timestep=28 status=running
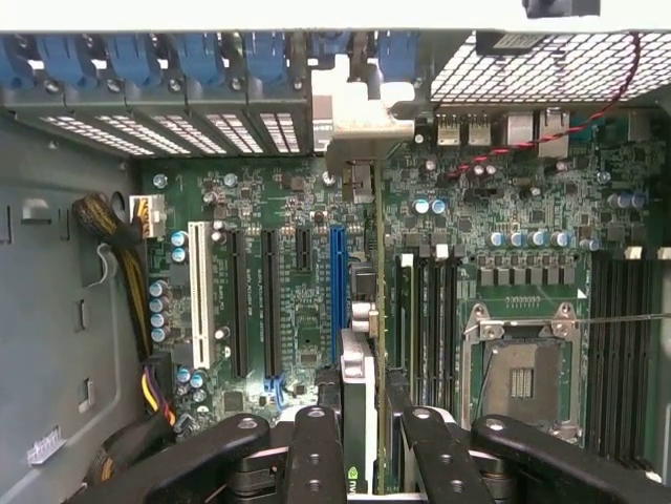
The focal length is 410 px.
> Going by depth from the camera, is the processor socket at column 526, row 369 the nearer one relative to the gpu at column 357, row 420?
No
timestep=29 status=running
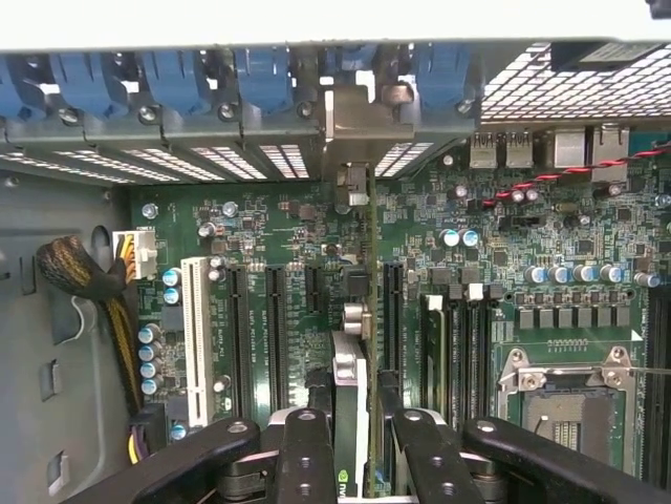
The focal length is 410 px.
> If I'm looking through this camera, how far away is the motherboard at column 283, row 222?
215 millimeters
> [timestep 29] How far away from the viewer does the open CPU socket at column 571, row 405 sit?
222 millimeters
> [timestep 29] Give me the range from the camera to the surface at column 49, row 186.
161 millimeters
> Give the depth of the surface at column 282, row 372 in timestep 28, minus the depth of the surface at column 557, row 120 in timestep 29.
75 millimeters
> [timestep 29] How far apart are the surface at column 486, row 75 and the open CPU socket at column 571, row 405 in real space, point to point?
188 millimeters
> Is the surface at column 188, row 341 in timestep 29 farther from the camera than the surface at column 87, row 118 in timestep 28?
Yes
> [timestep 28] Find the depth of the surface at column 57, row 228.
176 millimeters
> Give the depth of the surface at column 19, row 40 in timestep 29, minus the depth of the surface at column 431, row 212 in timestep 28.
-186 millimeters
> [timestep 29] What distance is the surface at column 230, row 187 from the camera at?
213 millimeters
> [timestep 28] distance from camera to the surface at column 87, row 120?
154 millimeters
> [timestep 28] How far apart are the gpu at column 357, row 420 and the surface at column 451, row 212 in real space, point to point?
157 millimeters
